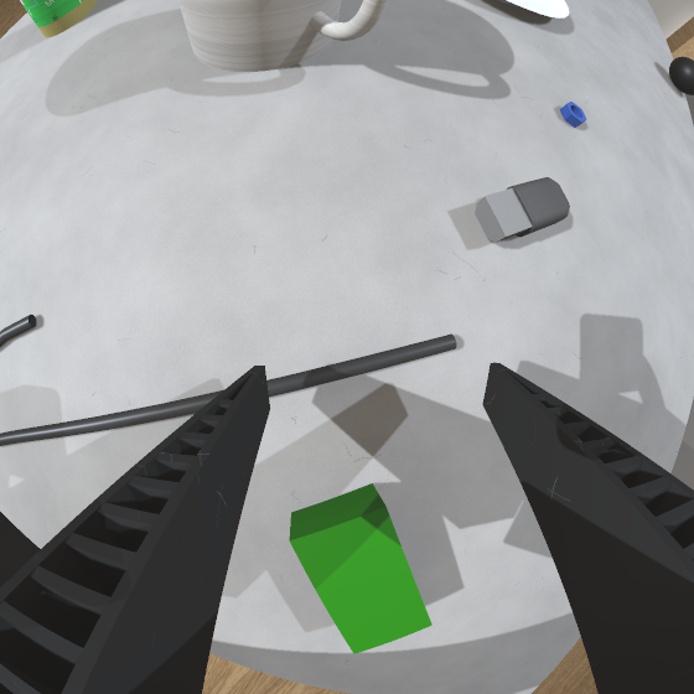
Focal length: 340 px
lens-to-plug @ (522, 210) distance (cm) ... 13.2
lens-to-nut @ (570, 117) distance (cm) ... 15.5
lens-to-block @ (358, 568) distance (cm) ... 10.8
